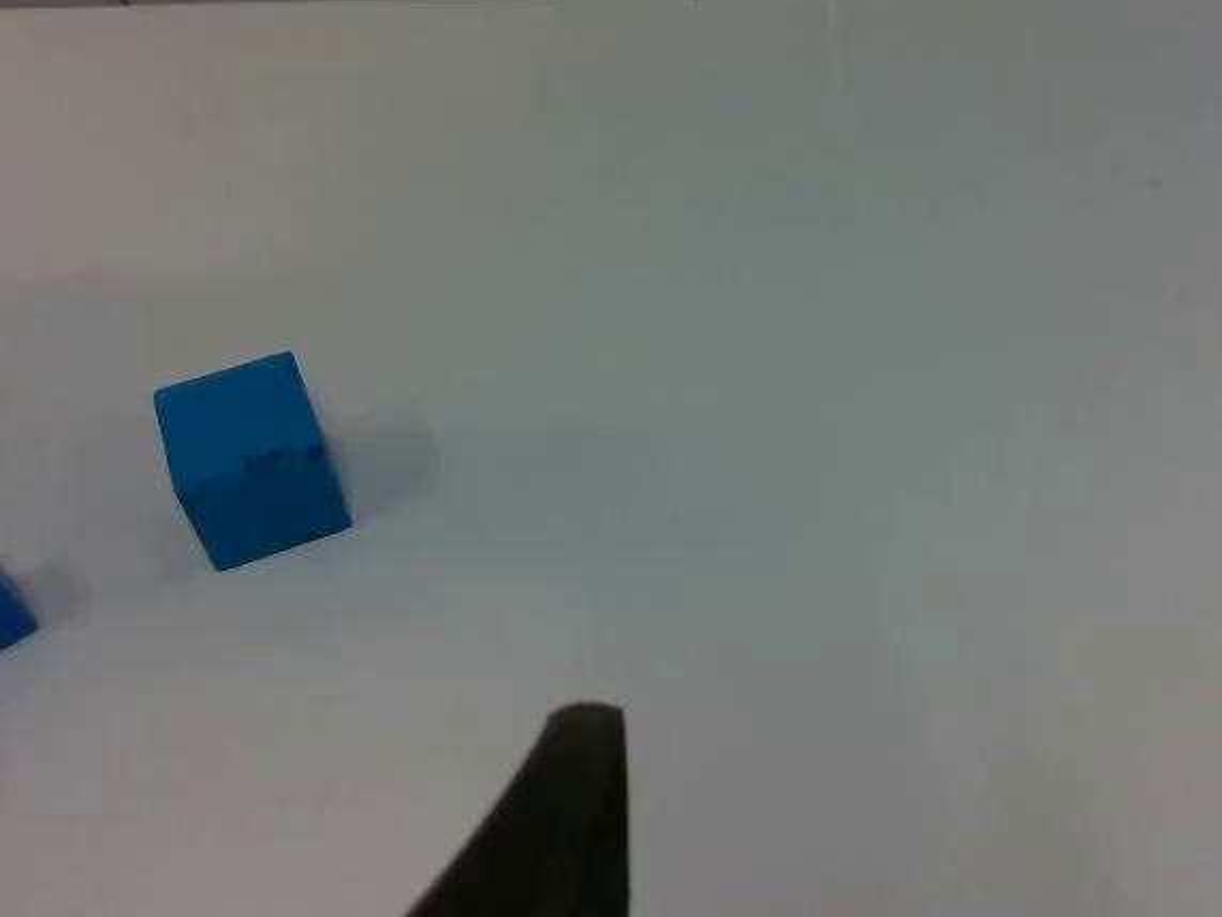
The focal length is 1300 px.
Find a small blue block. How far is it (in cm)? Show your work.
Pixel: (253, 477)
Opposite edges: (217, 373), (278, 549)
Size in the image = √((278 - 217)² + (549 - 373)²) = 186 px
True size ≈ 6.6 cm
Distance = focal length · true size / size in the image = 1300 · 6.6 / 186 = 46.1 cm
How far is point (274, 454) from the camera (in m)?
0.438
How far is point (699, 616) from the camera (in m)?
0.452
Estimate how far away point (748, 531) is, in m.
0.475
